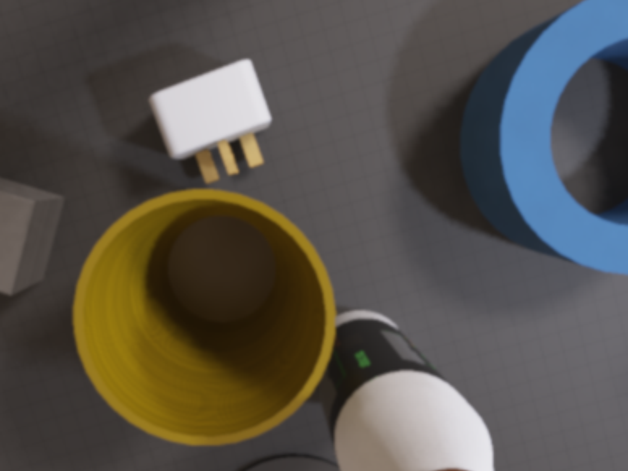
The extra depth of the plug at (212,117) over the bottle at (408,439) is 2.8 inches.
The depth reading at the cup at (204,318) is 11.5 inches.
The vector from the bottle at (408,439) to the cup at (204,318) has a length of 5.6 inches.
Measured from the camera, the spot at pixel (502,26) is 11.7 inches away.
